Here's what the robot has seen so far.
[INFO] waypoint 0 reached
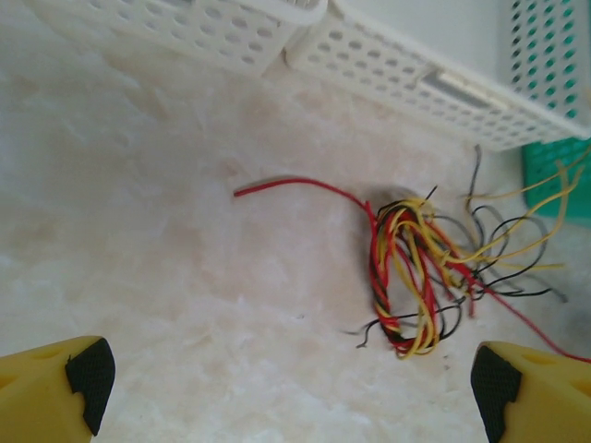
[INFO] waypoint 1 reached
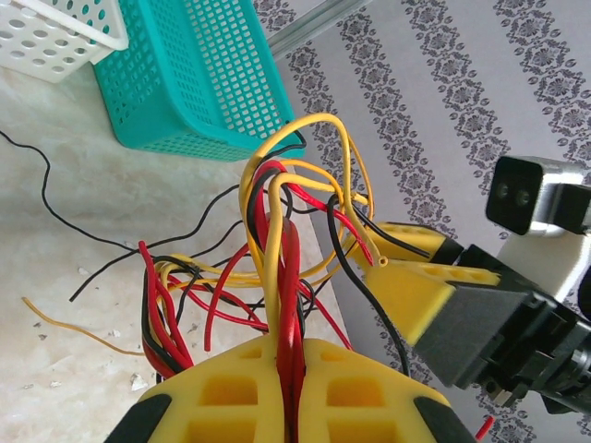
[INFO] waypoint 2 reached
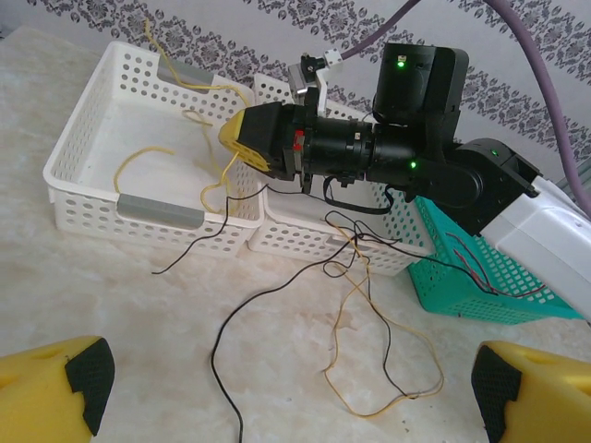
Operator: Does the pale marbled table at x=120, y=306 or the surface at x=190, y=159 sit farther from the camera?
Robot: Probably the surface at x=190, y=159.
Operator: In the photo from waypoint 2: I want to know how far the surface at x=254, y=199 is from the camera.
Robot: Estimated at 425 millimetres.
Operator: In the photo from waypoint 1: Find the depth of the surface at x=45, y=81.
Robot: The camera is 305 millimetres from the surface at x=45, y=81.
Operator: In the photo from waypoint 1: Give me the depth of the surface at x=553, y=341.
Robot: The surface at x=553, y=341 sits about 176 millimetres away.
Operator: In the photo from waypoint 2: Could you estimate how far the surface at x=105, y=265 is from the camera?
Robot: 371 millimetres, roughly.
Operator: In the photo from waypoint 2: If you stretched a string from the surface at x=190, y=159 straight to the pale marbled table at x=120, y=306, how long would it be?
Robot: 248 millimetres
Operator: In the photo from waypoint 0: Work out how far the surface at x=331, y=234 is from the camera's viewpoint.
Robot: Looks like 269 millimetres.
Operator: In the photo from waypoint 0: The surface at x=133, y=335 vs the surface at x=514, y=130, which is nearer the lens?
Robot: The surface at x=133, y=335 is the nearer one.
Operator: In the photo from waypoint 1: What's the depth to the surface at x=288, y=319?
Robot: Somewhere near 75 millimetres.
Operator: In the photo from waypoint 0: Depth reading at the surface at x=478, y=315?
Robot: About 322 millimetres from the camera.
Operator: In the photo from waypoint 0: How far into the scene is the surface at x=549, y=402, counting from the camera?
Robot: Roughly 68 millimetres from the viewpoint.
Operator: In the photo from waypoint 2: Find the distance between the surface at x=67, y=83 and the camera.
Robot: Estimated at 527 millimetres.
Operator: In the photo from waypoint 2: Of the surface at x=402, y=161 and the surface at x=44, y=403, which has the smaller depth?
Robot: The closer one is the surface at x=44, y=403.
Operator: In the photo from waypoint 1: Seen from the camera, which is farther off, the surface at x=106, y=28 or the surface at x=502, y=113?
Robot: I think the surface at x=502, y=113.
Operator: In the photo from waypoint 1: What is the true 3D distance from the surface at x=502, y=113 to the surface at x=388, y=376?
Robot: Around 715 millimetres.
